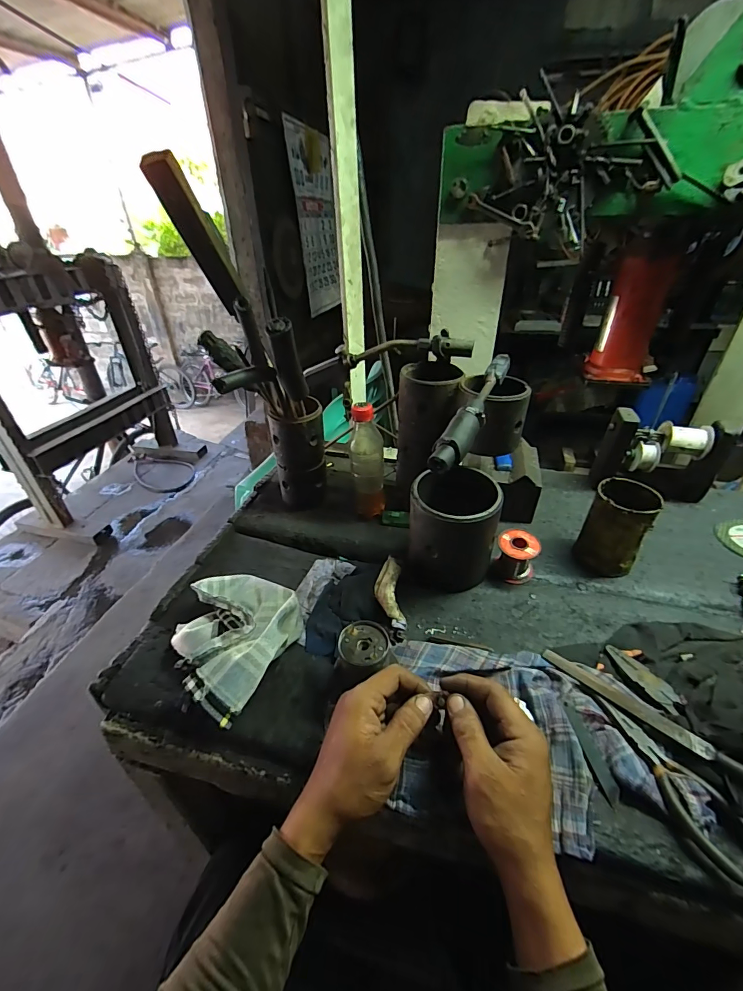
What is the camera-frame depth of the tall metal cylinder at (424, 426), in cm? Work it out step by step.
Edges: (442, 359), (405, 509)
True span across the line of sight ≈ 23.6 cm
Span in the image = √((442 − 405)² + (509 − 359)²) = 154 px
Focal length ≈ 390 px
Depth = focal length × true span / span in the image = 390 × 23.6 / 154 = 59.8 cm
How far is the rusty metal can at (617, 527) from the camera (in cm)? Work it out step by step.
Edges: (638, 482), (591, 575)
True span across the line of sight ≈ 14.0 cm
Span in the image = √((638 − 591)² + (575 − 482)²) = 104 px
Depth = focal length × true span / span in the image = 390 × 14.0 / 104 = 52.5 cm
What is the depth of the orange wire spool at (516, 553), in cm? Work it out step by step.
Edges: (519, 529), (519, 584)
True span across the line of sight ≈ 7.4 cm
Span in the image = 584 − 529 = 55 px
Depth = focal length × true span / span in the image = 390 × 7.4 / 55 = 52.5 cm
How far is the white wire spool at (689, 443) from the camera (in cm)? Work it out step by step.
Edges: (656, 432), (715, 438)
True span across the line of sight ≈ 9.2 cm
Span in the image = √((715 − 656)² + (438 − 432)²) = 59 px
Depth = focal length × true span / span in the image = 390 × 9.2 / 59 = 60.8 cm
